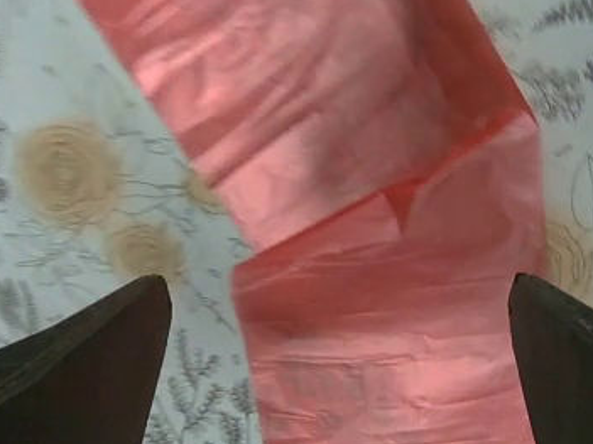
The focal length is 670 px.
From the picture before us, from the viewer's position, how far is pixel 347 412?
0.854 feet

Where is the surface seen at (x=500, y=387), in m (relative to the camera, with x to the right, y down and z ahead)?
(0.077, 0.062, 0.246)

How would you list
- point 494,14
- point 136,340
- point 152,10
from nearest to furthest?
point 136,340, point 494,14, point 152,10

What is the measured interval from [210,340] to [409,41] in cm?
13.5

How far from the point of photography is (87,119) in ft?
0.805

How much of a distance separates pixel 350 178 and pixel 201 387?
10.5cm

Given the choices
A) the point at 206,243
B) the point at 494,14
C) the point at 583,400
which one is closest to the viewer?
the point at 583,400

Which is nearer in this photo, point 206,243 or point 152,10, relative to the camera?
point 152,10

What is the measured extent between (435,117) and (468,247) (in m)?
0.047

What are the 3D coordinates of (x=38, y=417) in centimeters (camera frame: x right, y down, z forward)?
(-3.4, 2.6, 9.0)

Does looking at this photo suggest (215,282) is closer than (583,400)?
No

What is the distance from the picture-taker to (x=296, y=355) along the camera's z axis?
25.7 cm

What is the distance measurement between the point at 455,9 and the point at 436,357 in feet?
0.409

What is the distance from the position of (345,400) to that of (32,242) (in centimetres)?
13.6

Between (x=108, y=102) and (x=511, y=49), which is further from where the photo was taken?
(x=108, y=102)

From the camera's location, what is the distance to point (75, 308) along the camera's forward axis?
0.270m

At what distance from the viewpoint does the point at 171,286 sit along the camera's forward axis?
259 mm

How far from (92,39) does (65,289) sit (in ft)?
0.321

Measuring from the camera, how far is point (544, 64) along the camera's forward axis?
210 mm

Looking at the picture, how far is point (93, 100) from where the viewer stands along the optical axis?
24.3cm

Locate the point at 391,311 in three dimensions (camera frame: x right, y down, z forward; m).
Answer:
(0.035, 0.033, 0.244)

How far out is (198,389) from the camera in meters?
0.270

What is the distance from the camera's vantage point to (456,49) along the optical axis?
21.4 centimetres
